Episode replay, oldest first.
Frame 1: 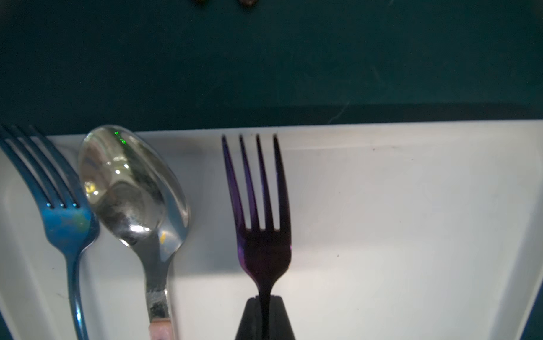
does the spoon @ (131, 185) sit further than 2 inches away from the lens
yes

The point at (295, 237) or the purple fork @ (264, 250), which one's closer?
purple fork @ (264, 250)

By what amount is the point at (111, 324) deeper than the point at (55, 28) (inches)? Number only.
1.2

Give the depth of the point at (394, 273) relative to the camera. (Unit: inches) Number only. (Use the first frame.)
5.1

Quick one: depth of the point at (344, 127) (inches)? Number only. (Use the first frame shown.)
4.1

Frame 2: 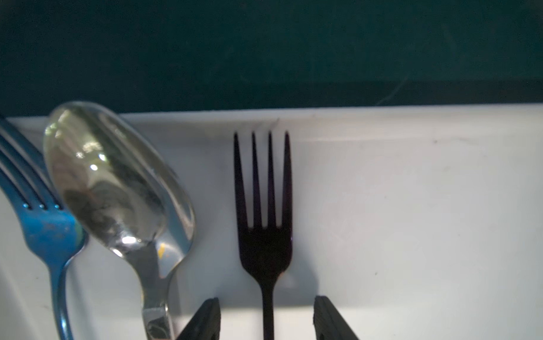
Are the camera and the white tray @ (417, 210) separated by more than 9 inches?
no

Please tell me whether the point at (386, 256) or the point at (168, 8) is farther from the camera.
point at (386, 256)

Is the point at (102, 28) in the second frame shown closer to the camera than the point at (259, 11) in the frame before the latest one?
yes

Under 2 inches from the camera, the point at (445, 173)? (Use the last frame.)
no

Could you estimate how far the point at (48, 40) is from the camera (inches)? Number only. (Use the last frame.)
2.7

